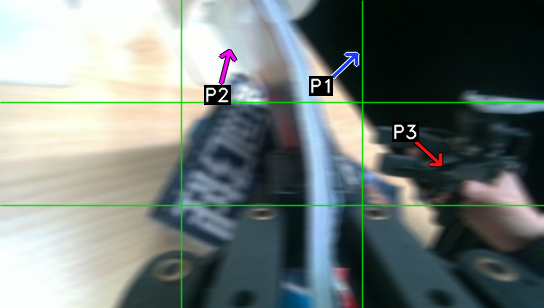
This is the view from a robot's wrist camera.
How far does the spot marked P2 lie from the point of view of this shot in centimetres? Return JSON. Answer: {"value_cm": 41.6}
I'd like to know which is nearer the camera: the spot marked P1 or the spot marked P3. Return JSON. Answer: {"value": "spot marked P3"}
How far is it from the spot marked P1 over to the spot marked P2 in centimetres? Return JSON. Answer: {"value_cm": 95.3}
